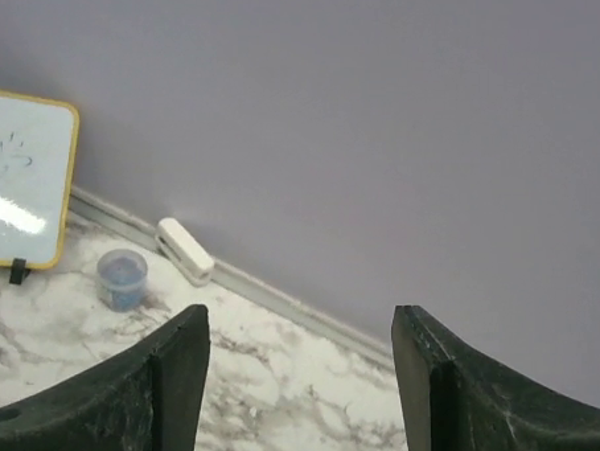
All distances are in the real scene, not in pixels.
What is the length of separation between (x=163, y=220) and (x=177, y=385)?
64.3cm

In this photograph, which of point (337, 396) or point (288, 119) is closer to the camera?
point (288, 119)

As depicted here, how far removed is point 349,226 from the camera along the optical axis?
0.631 m

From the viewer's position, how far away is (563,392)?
2.213 feet

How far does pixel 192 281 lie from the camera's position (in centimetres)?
71.2

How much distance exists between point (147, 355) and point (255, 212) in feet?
1.879

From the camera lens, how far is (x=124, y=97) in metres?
0.634

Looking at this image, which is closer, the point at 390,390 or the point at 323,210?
the point at 323,210

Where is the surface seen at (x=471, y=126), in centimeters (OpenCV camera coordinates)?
(16.3, -9.4, 49.1)

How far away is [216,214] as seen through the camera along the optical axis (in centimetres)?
70.6

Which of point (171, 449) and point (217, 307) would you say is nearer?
point (171, 449)

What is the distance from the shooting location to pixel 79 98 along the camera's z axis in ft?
2.176

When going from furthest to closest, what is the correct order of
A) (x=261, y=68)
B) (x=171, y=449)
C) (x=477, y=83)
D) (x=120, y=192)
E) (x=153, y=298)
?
(x=120, y=192) → (x=153, y=298) → (x=261, y=68) → (x=477, y=83) → (x=171, y=449)

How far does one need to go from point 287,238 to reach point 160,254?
18.5 cm

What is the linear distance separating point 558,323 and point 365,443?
0.276 meters

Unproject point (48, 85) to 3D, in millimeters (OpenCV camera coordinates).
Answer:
(-315, -175, 671)

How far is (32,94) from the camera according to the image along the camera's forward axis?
27.25 inches

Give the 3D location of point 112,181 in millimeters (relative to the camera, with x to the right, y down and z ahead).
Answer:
(-261, -60, 743)

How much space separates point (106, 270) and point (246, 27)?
0.329 metres

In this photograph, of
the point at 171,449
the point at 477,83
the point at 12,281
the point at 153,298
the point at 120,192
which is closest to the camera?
the point at 171,449

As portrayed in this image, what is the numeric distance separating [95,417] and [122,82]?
1.985 feet

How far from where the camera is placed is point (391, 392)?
682 millimetres

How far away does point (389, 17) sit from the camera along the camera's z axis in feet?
1.504
